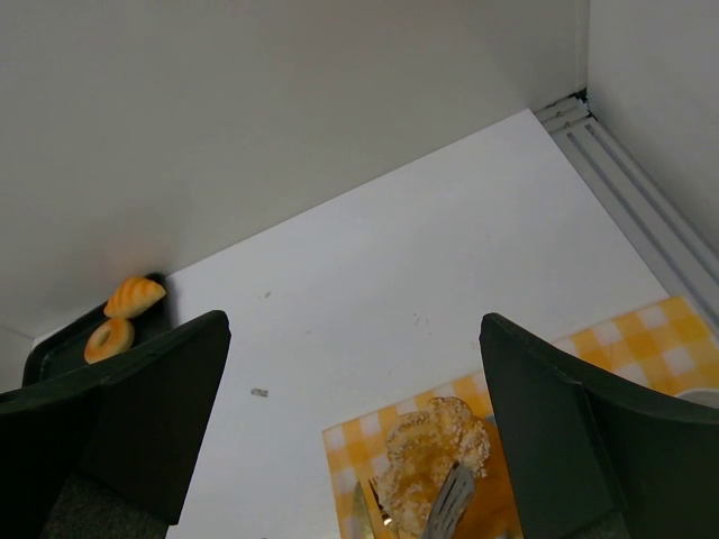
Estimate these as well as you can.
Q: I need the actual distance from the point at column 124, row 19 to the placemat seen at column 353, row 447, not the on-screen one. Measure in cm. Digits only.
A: 57.5
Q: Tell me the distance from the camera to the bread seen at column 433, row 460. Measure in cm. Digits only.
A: 41.1
